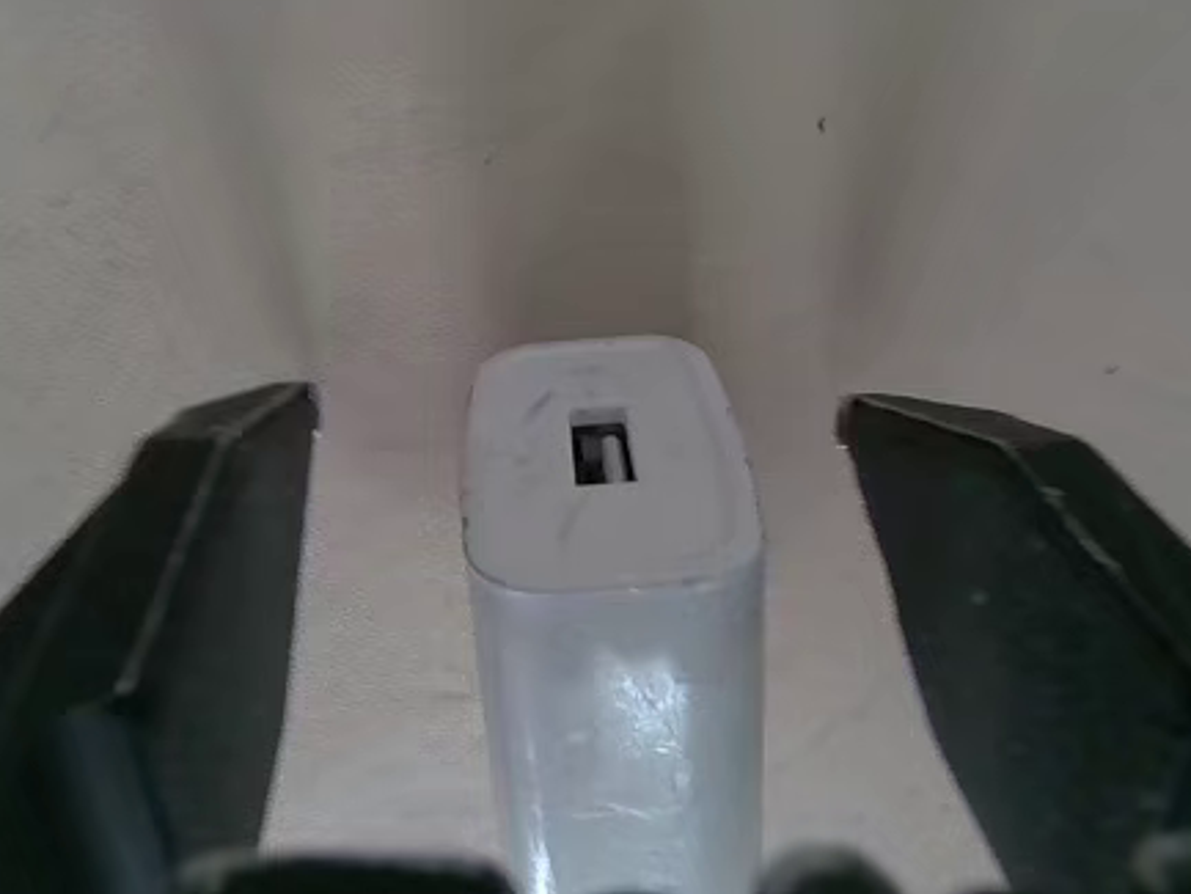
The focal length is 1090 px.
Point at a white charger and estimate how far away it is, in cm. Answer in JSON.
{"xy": [612, 532], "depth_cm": 8.5}
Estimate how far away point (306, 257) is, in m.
0.109
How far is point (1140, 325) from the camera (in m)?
0.115
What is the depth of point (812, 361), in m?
0.115
